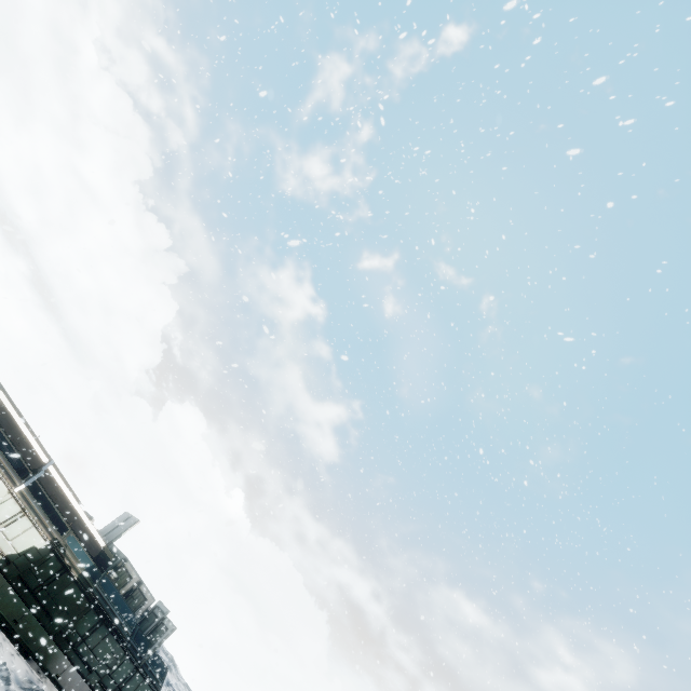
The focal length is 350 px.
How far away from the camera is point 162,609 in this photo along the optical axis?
3180 cm

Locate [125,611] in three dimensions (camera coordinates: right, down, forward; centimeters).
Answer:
(-1219, 1477, 1917)

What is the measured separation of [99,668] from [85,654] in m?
1.16

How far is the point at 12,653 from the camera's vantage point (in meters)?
15.4

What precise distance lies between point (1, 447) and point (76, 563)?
432 inches

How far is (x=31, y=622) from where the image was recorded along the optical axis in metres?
16.5

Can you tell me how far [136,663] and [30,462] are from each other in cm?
1252

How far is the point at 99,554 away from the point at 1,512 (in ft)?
21.4

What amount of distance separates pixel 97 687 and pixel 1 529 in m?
9.70

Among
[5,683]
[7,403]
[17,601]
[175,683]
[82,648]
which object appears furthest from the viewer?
[175,683]

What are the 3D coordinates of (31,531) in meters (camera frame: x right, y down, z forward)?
(-15.38, 9.13, 16.94)

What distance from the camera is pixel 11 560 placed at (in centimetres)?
1631

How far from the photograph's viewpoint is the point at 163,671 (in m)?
20.7

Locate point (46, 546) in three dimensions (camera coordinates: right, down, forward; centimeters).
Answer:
(-1489, 1004, 1723)

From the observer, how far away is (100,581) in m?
18.5

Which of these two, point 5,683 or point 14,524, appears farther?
point 14,524

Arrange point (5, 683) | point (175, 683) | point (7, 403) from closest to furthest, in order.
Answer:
point (5, 683) < point (7, 403) < point (175, 683)

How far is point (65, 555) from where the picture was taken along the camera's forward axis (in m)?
18.0

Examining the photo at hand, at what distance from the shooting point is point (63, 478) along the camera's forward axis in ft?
75.7

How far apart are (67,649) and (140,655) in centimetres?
419

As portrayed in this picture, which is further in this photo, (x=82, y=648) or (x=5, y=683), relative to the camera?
(x=82, y=648)

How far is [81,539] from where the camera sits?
19875 millimetres

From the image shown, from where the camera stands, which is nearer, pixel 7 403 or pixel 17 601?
pixel 17 601
